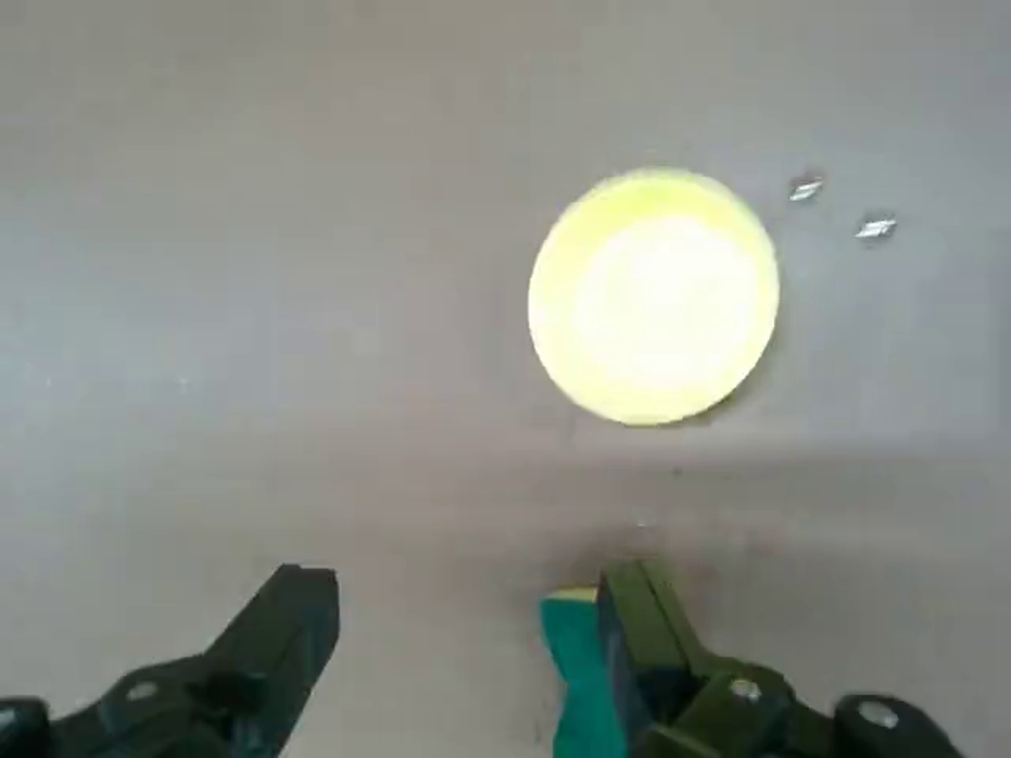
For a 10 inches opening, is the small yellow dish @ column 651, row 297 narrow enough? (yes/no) yes
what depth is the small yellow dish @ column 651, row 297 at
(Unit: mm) Looking through the camera, the small yellow dish @ column 651, row 297 is about 332 millimeters away.
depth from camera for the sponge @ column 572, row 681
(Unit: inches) Looking through the camera, the sponge @ column 572, row 681 is about 13.0 inches away.
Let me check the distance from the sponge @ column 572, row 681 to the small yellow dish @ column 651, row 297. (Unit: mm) The sponge @ column 572, row 681 and the small yellow dish @ column 651, row 297 are 213 millimeters apart.
